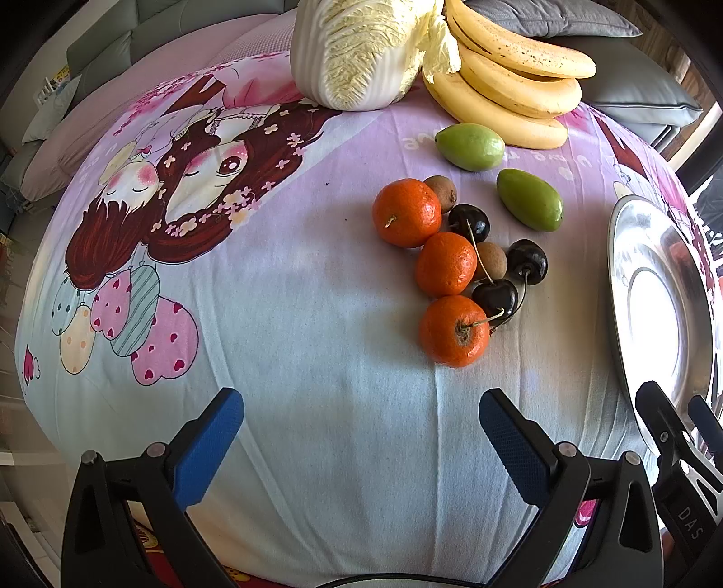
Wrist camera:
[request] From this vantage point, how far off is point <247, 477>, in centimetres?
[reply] Approx. 13.0 centimetres
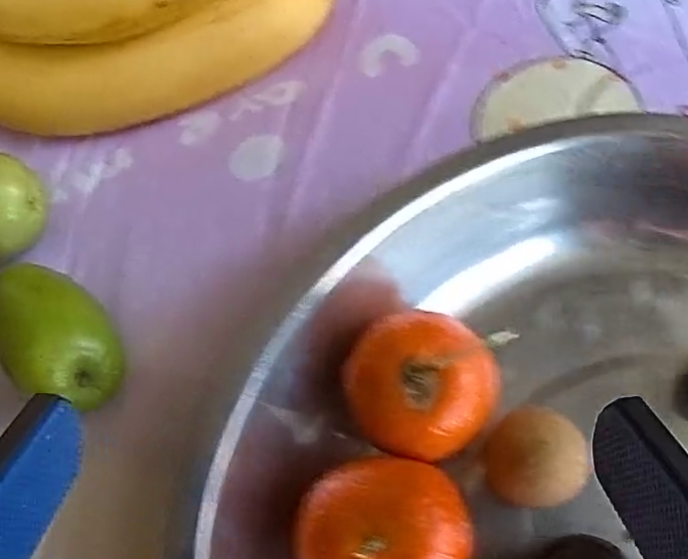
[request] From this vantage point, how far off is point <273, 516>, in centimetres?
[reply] Approx. 14.8 centimetres
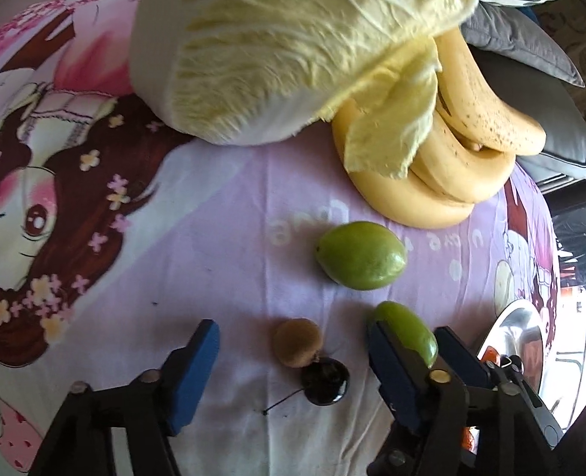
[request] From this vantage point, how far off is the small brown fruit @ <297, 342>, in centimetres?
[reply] Approx. 11.7 centimetres
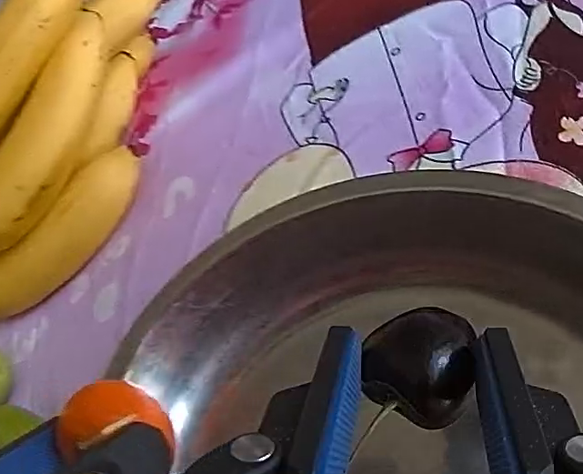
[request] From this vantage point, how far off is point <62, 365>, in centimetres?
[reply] Approx. 25.5 centimetres
